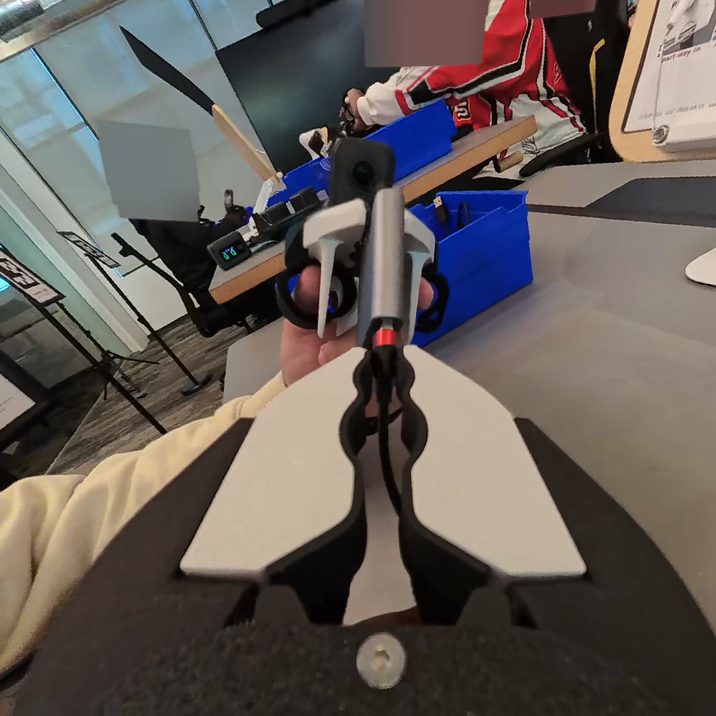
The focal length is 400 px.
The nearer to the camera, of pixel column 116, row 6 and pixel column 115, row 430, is pixel column 115, row 430.
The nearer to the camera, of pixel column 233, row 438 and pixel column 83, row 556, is pixel column 233, row 438.
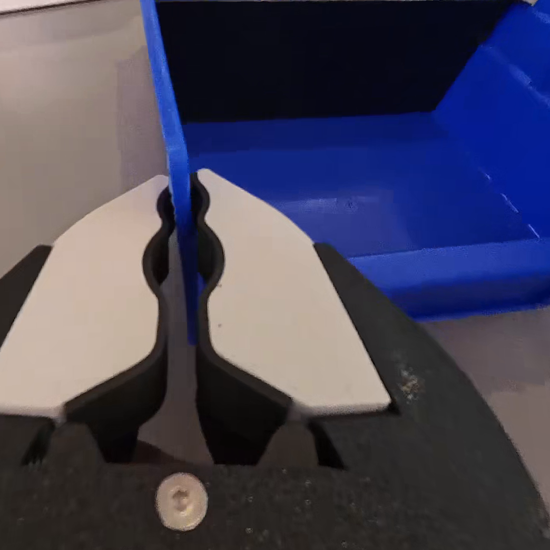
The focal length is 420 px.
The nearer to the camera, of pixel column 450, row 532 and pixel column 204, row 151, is pixel column 450, row 532.
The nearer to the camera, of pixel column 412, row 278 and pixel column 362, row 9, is pixel column 412, row 278.
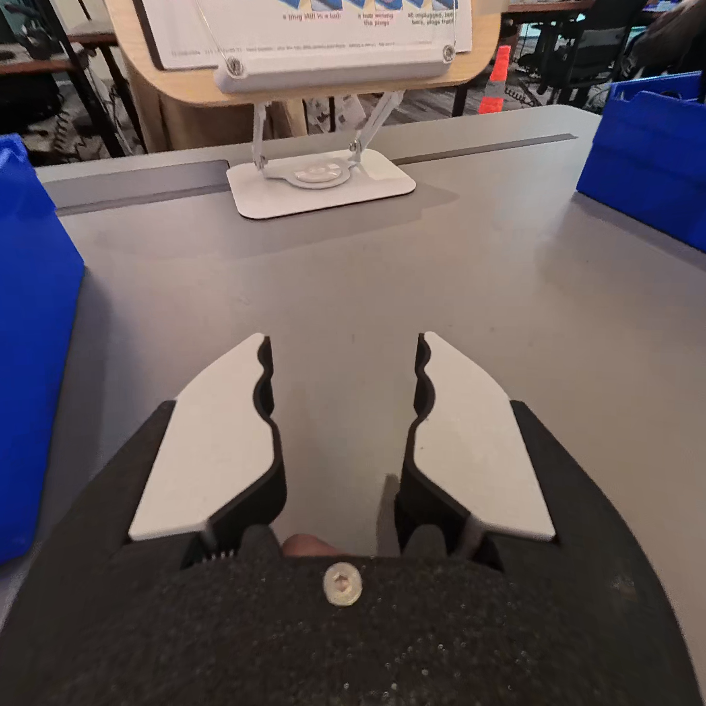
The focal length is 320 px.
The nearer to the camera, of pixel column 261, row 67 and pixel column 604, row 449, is pixel column 604, row 449.
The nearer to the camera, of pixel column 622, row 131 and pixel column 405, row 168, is pixel column 622, row 131.
